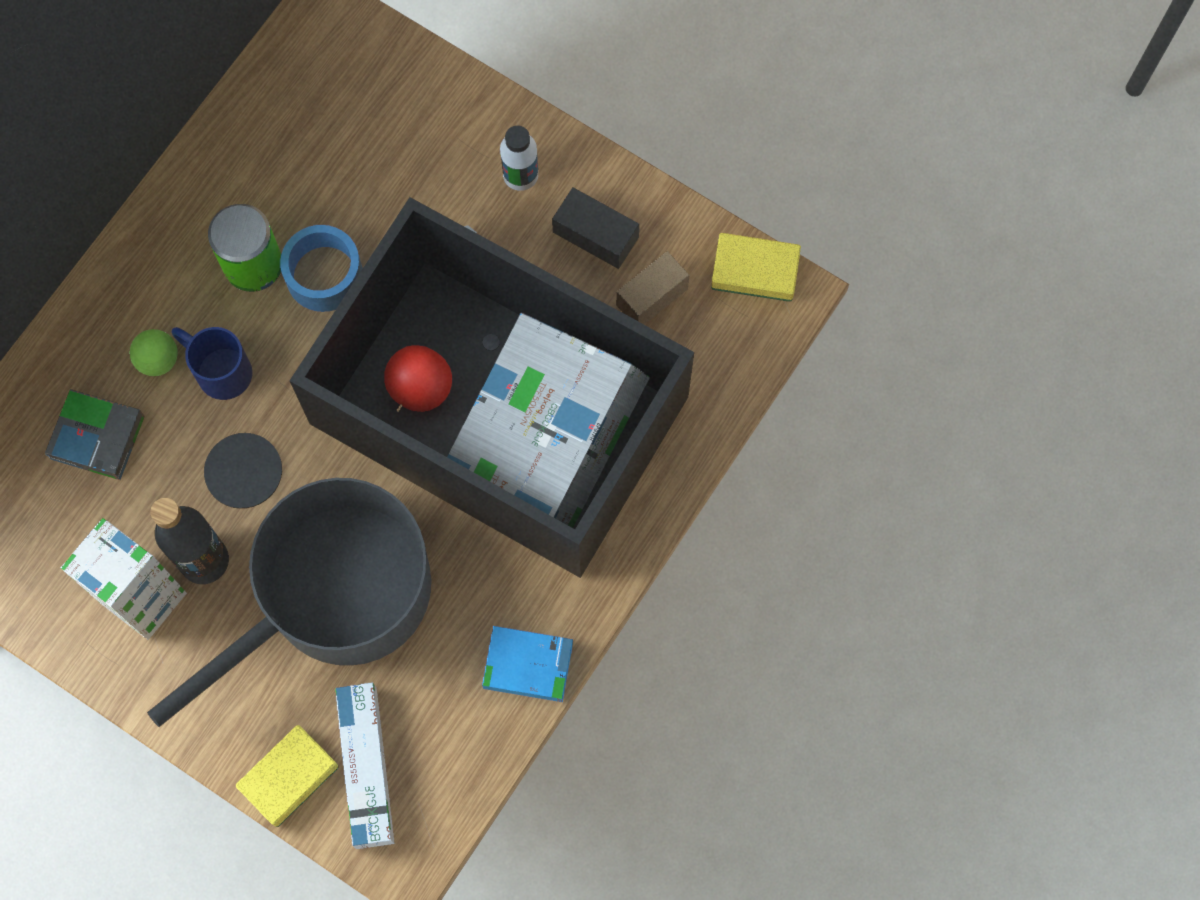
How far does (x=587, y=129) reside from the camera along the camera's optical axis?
102.66 inches

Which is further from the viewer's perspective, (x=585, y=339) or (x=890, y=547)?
(x=890, y=547)

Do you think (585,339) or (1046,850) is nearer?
(585,339)

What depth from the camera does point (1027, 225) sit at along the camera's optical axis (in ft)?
10.62

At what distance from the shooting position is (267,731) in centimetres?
239.5

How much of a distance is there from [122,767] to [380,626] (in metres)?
0.77

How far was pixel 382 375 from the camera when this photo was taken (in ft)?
8.25

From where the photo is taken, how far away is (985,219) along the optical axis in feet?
10.63

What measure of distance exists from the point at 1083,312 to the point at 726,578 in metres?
0.70

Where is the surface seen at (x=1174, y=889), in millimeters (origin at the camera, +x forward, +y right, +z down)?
(2952, 822, 629)

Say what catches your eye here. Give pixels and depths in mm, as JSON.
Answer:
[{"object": "coaster", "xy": [243, 470], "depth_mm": 2479}, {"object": "mug", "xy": [216, 361], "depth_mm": 2517}]

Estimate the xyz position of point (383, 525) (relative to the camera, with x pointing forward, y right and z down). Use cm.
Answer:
(246.0, -25.8, 9.0)

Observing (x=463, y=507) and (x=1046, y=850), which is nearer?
(x=463, y=507)

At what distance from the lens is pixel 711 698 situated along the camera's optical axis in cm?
302.9

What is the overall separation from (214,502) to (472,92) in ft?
2.02

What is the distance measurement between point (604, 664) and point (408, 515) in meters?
0.76

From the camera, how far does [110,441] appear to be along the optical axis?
246.2 centimetres

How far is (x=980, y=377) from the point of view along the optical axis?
10.390 feet
